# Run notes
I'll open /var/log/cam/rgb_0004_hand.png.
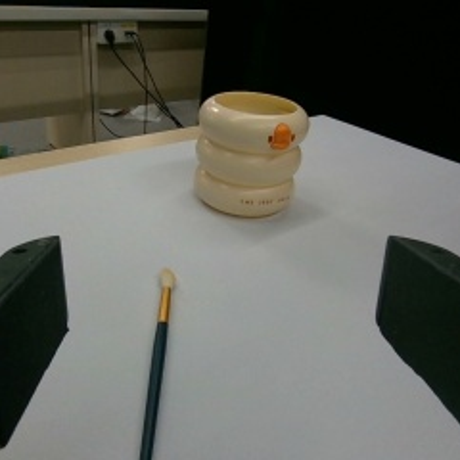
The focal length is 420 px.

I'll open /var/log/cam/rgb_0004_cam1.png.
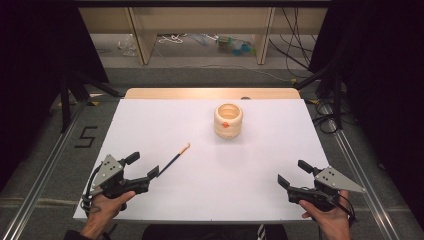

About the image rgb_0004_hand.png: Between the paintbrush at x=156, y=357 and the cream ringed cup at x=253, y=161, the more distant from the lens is the cream ringed cup.
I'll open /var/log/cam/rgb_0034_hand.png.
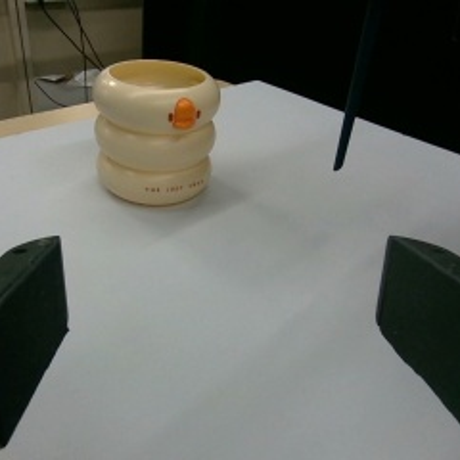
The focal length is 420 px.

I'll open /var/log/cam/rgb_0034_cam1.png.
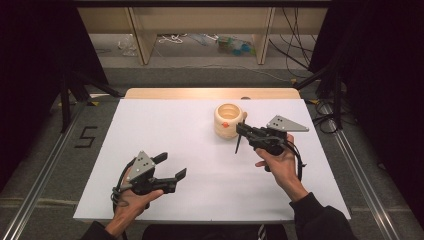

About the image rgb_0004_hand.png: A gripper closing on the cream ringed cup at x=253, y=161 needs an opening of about 0.099 metres.
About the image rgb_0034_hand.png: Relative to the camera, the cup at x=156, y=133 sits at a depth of 0.316 metres.
